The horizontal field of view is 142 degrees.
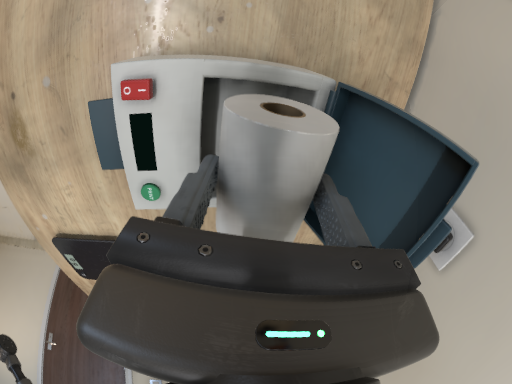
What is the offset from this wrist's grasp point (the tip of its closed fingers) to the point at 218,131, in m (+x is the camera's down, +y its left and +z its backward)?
(-0.059, 0.053, -0.083)

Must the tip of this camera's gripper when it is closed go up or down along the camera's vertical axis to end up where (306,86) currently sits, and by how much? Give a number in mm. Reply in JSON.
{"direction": "up", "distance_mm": 77}

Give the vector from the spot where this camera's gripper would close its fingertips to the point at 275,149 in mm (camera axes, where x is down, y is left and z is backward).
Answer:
(-8, -1, 55)

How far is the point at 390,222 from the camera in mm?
149

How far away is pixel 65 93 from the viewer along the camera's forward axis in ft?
0.507

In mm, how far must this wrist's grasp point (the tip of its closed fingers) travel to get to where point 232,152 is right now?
48

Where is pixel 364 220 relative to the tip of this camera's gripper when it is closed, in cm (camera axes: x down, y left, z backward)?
(3.9, -9.3, -2.3)

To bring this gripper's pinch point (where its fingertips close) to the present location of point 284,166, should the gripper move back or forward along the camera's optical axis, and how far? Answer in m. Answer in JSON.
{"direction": "back", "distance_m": 0.049}

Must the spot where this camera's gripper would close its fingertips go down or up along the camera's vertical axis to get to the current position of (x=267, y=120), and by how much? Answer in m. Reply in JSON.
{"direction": "up", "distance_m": 0.022}

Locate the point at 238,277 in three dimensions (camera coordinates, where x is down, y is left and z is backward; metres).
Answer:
(0.023, 0.005, -0.053)

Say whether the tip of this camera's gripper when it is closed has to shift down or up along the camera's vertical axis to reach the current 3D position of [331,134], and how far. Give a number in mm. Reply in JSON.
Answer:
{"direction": "up", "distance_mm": 18}

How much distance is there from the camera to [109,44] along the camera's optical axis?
0.466ft

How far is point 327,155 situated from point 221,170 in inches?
2.55

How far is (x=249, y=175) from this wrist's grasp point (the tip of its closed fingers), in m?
0.044

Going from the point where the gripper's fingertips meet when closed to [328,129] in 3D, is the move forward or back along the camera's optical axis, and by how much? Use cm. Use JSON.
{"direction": "back", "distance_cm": 4.9}

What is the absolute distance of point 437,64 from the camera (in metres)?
0.196

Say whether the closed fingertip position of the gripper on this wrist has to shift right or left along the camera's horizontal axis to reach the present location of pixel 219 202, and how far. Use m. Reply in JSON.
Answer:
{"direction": "left", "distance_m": 0.034}

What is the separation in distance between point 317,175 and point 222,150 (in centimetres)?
5.8

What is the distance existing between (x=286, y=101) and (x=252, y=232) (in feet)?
0.312

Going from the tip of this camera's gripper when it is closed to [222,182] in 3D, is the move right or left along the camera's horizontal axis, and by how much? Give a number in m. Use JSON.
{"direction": "left", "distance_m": 0.030}
